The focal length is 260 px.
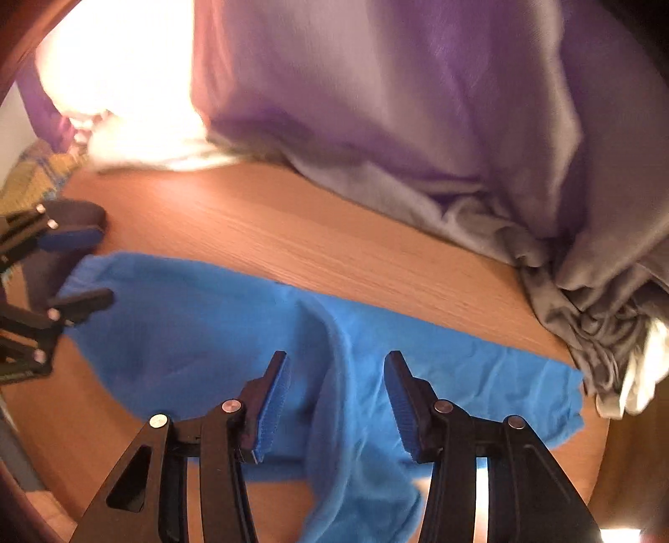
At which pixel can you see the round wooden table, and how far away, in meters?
(272, 217), 0.299 meters

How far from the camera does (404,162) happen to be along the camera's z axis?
0.27 meters

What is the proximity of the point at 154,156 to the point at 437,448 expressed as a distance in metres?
0.50

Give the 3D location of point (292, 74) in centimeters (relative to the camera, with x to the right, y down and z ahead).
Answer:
(-4.0, -18.7, 17.1)

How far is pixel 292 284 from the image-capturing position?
0.26 meters

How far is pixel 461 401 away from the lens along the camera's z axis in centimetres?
21.4

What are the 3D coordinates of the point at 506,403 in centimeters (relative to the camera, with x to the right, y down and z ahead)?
(18.0, 12.7, 21.1)

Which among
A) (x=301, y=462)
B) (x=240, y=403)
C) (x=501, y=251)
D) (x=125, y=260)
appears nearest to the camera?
(x=240, y=403)

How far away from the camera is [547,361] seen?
0.23 metres

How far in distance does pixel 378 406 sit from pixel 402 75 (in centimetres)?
30.3

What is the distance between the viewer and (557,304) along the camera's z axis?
247mm

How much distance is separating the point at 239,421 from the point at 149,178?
0.45 meters

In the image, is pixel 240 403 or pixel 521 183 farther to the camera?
pixel 521 183

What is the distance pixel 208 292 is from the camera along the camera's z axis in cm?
23.8

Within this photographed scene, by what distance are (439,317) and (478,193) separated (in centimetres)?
16.8

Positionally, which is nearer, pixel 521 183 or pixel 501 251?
pixel 521 183

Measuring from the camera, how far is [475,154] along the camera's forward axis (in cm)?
23.3

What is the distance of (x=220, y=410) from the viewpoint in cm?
7.0
